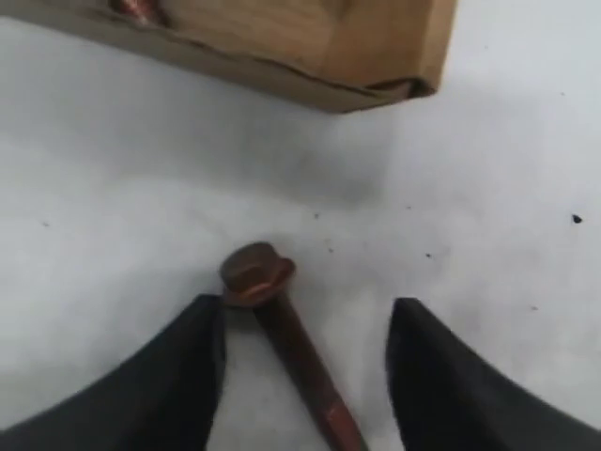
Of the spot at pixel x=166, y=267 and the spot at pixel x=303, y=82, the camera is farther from the spot at pixel x=166, y=267.
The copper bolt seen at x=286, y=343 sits 12.5 cm from the camera.
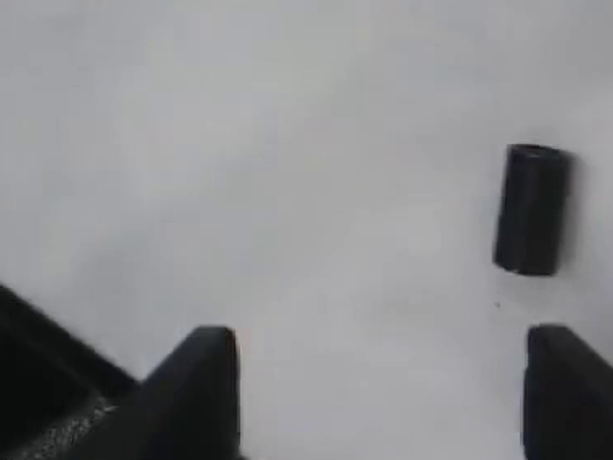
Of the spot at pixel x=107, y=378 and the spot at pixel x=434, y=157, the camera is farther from the spot at pixel x=107, y=378.
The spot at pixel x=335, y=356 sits 26.0 cm from the camera.
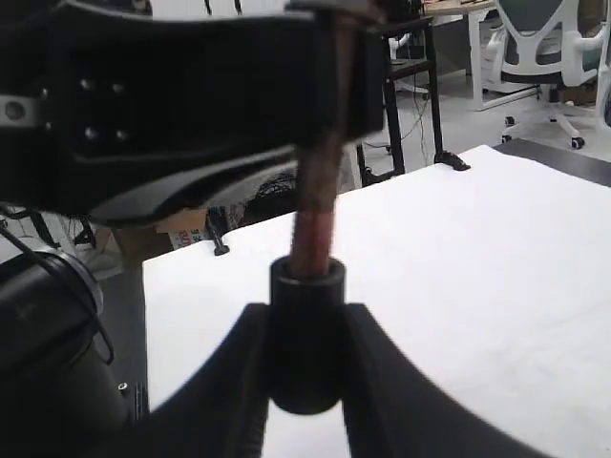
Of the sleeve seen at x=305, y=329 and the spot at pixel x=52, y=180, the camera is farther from the spot at pixel x=52, y=180.
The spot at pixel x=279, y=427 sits 36.9 cm from the camera.
